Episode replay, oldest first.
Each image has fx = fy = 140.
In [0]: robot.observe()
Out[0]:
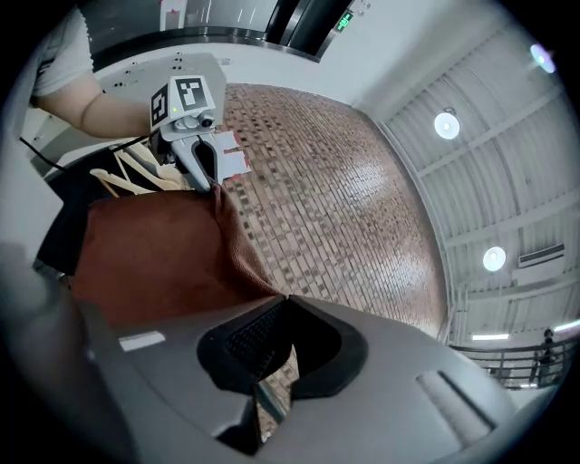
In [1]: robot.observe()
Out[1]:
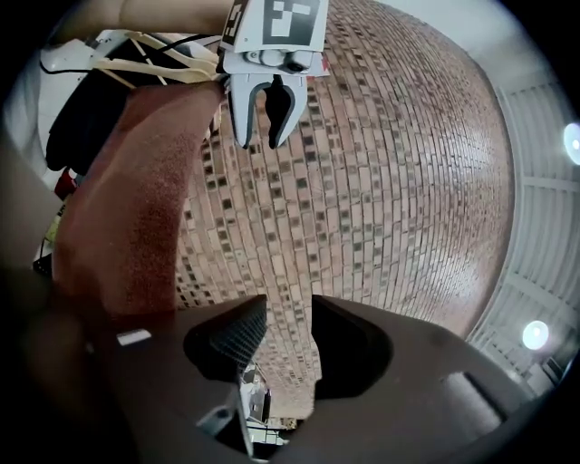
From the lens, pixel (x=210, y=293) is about 2.5 ft away.
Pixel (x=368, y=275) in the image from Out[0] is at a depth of 3.6 ft.
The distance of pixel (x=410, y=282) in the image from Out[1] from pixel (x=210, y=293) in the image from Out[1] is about 4.3 ft.
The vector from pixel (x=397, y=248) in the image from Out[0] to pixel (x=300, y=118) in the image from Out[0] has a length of 6.4 ft.
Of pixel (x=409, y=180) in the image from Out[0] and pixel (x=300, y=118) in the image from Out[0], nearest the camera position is pixel (x=300, y=118) in the image from Out[0].
